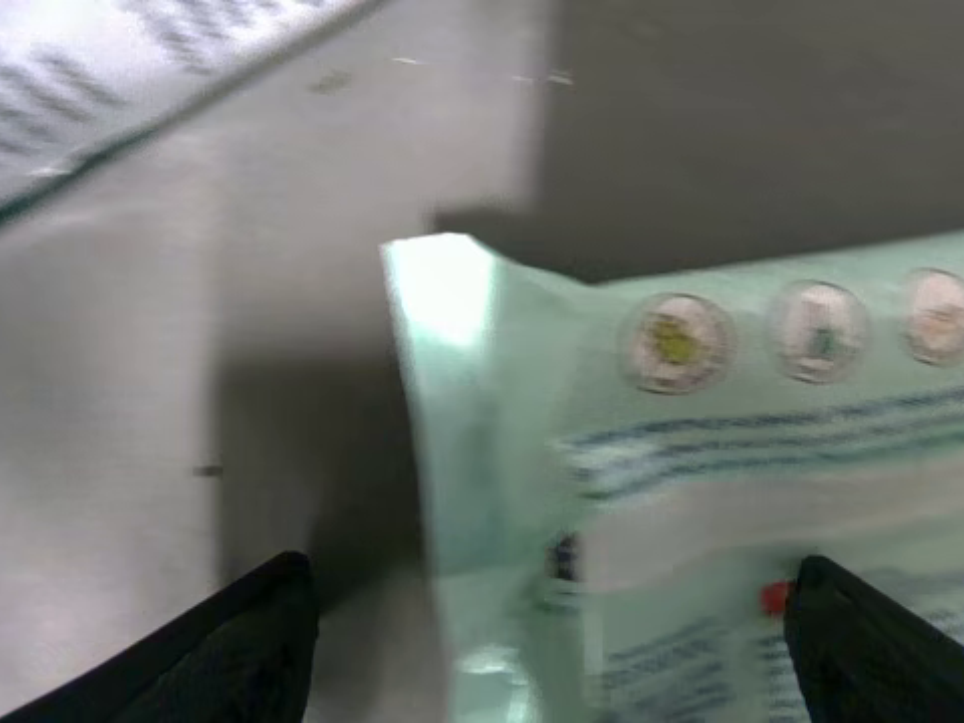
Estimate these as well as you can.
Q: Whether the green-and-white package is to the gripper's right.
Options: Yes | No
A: Yes
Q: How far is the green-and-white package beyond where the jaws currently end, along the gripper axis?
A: 1.7 cm
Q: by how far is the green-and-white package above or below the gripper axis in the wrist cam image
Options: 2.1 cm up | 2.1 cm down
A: 2.1 cm up
